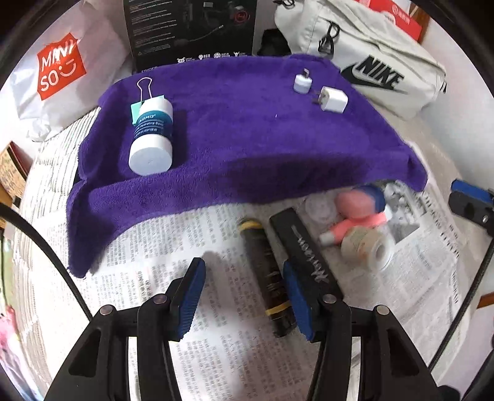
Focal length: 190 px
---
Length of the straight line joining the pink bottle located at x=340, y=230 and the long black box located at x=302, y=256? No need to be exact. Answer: 4 cm.
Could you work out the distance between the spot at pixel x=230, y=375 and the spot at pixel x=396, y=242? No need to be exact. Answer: 18 cm.
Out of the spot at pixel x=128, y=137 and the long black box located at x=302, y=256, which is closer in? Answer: The long black box located at x=302, y=256.
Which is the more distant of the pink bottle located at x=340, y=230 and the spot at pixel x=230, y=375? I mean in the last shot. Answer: The pink bottle located at x=340, y=230.
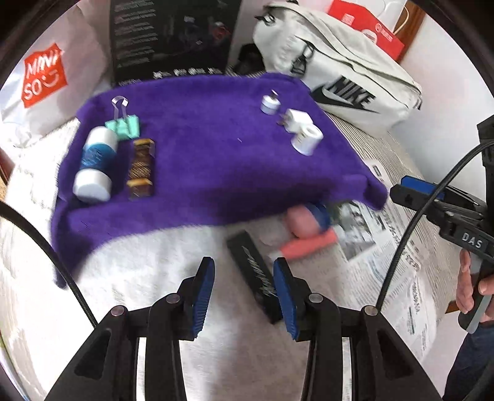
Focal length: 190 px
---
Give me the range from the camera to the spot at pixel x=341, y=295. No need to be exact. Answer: 16 cm.
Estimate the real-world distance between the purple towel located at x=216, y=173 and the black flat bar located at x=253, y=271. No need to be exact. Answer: 10 cm.
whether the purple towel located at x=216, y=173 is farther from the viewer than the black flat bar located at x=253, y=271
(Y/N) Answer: Y.
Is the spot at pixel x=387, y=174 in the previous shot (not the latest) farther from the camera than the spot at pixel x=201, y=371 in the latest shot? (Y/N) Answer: Y.
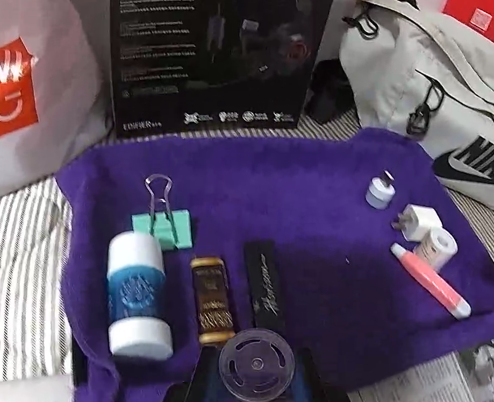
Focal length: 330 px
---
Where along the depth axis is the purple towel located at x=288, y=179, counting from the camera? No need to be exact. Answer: 31 cm.
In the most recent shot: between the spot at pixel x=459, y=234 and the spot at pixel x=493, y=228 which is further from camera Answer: The spot at pixel x=493, y=228.
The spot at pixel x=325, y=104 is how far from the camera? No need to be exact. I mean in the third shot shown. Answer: 42 cm.
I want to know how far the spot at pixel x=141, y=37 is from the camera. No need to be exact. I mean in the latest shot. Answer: 27 cm.
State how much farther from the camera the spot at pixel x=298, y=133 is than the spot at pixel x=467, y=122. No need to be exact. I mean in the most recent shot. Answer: 9 cm.
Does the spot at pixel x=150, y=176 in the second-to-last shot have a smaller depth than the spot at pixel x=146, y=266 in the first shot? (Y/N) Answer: N.
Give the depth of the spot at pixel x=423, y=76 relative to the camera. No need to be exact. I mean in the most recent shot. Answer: 30 cm.
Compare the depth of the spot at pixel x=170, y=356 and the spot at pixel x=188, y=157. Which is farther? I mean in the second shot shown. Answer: The spot at pixel x=188, y=157.
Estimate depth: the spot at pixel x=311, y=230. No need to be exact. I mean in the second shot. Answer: 16 cm.
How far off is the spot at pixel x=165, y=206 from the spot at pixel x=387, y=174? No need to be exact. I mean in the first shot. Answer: 22 cm.
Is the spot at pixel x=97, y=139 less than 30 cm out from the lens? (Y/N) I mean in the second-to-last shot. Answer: Y.
